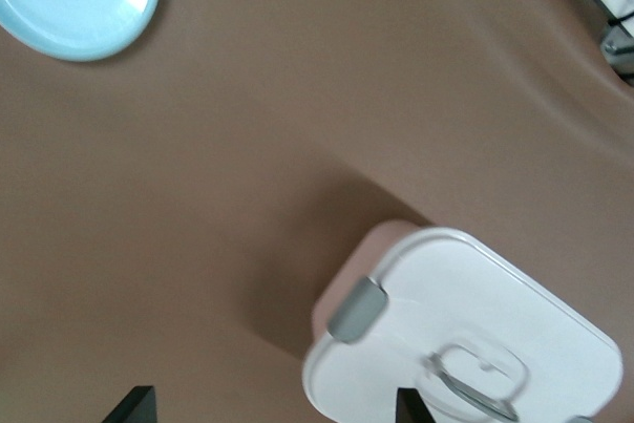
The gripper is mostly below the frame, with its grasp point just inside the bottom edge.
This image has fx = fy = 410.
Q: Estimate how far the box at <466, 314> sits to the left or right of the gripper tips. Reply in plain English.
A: Something like 17.4 centimetres to the right.
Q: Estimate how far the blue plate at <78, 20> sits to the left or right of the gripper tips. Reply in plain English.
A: Something like 21.8 centimetres to the left.
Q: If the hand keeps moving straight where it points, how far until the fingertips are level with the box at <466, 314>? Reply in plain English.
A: That'd be 23.8 centimetres.
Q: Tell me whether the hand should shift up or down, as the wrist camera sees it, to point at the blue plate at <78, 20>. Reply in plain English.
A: Looks like up.
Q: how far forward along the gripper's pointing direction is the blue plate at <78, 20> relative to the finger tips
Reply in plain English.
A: Roughly 27.3 centimetres ahead of the tips.
